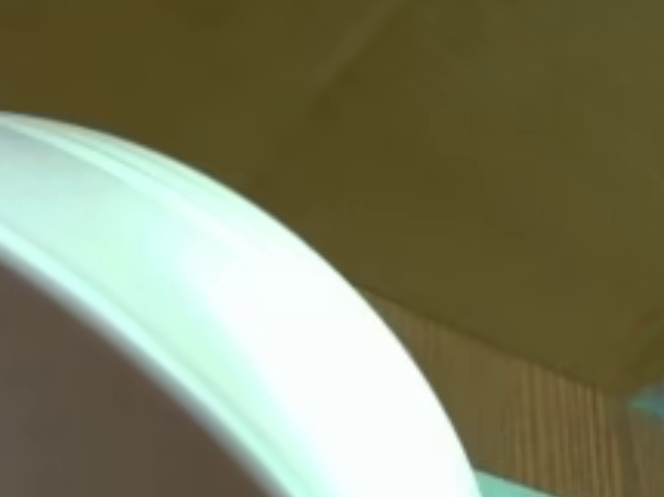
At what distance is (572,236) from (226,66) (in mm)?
142

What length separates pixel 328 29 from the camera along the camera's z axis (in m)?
0.30

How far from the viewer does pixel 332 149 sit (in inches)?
13.43

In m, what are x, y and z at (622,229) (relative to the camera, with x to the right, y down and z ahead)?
(0.109, -0.007, 0.365)

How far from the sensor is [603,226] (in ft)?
1.19

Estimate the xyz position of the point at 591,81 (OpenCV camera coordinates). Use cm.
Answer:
(8.4, -5.4, 31.5)

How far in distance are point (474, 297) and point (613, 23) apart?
0.14m

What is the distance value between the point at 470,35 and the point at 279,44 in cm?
5.8

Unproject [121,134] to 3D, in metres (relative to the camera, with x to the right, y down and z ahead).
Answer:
(-0.066, -0.037, 0.340)

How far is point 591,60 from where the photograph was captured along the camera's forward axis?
1.013ft

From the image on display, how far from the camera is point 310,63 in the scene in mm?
315

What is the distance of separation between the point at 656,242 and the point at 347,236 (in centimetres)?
11.7

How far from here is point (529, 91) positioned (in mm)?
318

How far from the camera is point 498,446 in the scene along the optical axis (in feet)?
1.27

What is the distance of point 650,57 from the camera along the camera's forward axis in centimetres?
30.7

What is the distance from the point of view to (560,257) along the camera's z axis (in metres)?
0.38
